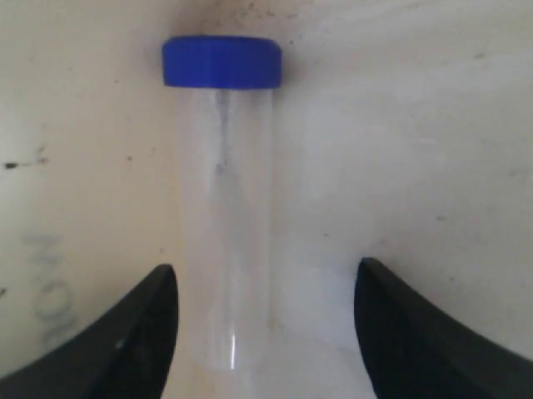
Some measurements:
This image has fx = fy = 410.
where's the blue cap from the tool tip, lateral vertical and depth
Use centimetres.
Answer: left by 0.7 cm; up by 6.4 cm; forward by 0.2 cm
